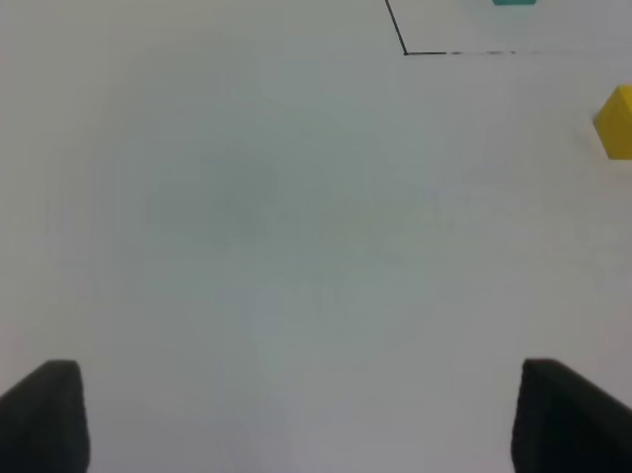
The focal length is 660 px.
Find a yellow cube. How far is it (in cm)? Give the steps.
Pixel: (614, 121)
Edge pixels: (612, 94), (612, 159)
Apparent size = 159 - 94 = 65 px
True size ≈ 4.8 cm
Depth = focal length * true size / apparent size = 660 * 4.8 / 65 = 48.7 cm
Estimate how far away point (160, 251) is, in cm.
40.0
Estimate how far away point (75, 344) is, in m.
0.358
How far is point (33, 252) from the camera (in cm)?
39.2
